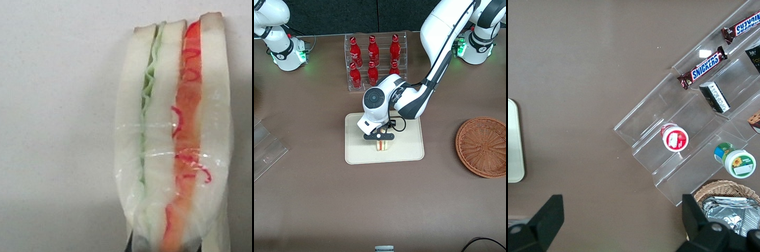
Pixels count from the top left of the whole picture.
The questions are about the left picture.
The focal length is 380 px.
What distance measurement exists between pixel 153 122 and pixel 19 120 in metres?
0.108

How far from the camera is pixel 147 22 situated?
20.1 centimetres

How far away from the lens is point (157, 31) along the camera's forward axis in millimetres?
181

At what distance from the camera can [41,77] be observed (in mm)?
222

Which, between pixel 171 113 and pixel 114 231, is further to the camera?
pixel 114 231

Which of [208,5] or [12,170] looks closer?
[208,5]

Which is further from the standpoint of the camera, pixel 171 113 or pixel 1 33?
pixel 1 33

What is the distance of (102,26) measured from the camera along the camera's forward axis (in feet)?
0.680

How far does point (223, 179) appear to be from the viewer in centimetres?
13.8

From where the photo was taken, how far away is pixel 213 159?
0.457 feet

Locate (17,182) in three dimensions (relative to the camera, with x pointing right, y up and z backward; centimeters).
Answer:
(-6.4, -3.4, -24.4)

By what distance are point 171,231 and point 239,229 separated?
0.108 meters

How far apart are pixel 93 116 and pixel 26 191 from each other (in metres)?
0.065

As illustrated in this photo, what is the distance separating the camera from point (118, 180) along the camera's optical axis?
14.7 centimetres

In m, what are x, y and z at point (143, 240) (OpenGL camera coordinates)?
(0.006, -0.040, -0.135)

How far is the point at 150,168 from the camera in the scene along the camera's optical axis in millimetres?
144

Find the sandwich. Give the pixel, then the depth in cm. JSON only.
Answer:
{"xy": [177, 133], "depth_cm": 14.6}

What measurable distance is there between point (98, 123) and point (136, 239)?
0.098 metres
